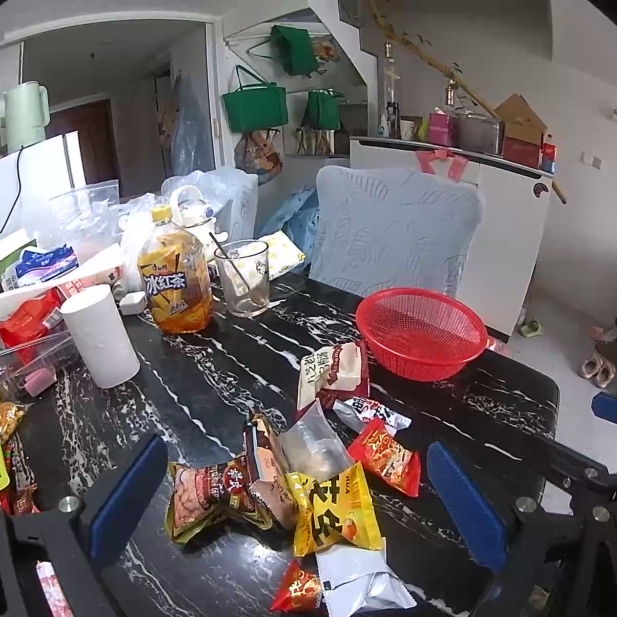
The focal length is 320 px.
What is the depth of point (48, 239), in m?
0.523
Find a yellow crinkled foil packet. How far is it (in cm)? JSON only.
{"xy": [336, 510], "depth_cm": 21.0}
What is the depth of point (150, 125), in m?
2.317
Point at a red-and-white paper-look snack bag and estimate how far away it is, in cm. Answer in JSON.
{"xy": [334, 373], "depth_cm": 34.1}
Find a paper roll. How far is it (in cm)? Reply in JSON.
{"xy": [91, 315], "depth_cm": 32.9}
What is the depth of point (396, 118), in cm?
141.2
